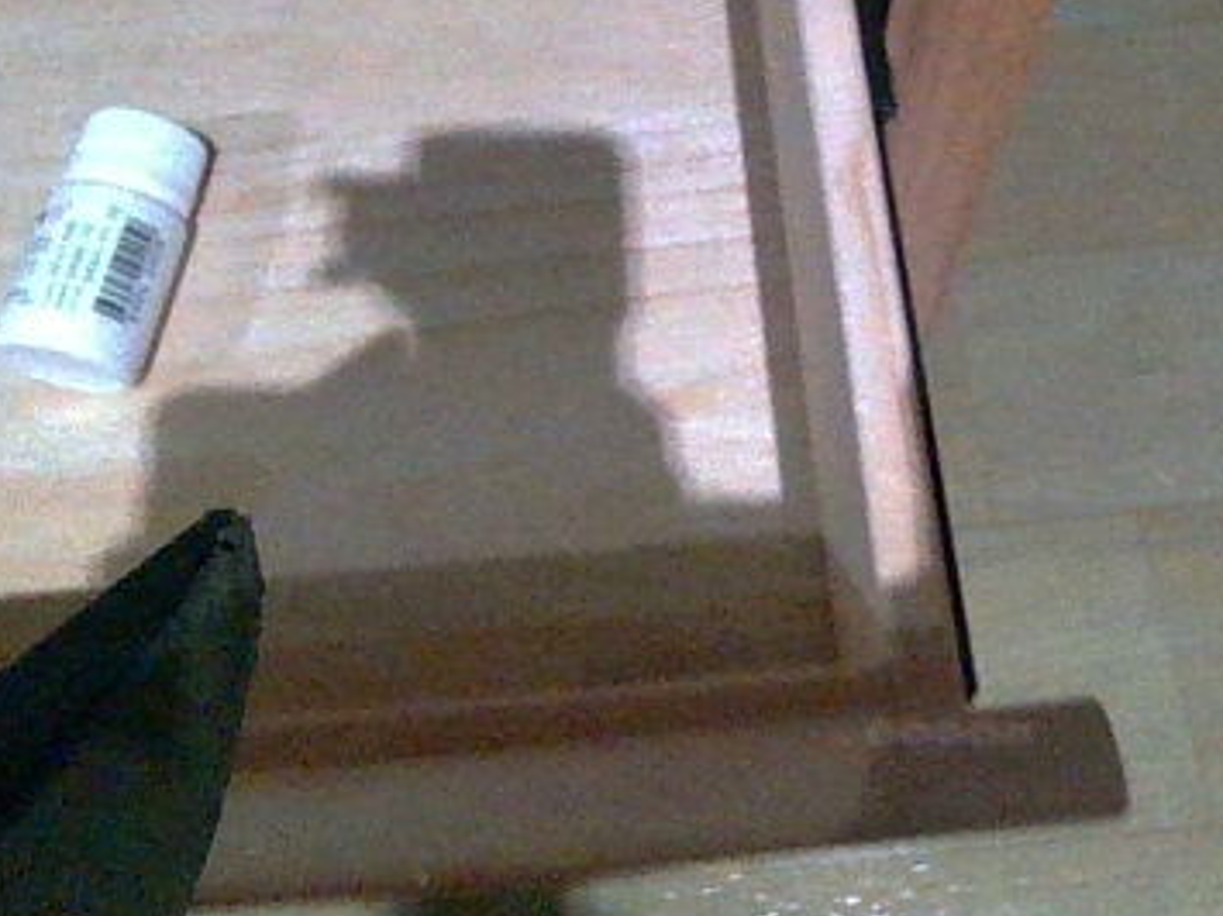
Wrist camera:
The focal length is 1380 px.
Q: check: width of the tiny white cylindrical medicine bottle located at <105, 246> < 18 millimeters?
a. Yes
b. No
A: b
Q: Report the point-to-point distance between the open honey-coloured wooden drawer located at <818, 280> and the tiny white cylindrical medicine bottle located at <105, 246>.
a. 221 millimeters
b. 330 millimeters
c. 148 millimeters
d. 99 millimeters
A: c
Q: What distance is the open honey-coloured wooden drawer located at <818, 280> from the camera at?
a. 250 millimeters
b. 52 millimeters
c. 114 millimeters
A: a
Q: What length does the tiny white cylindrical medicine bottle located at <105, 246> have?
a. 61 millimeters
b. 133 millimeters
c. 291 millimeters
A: a
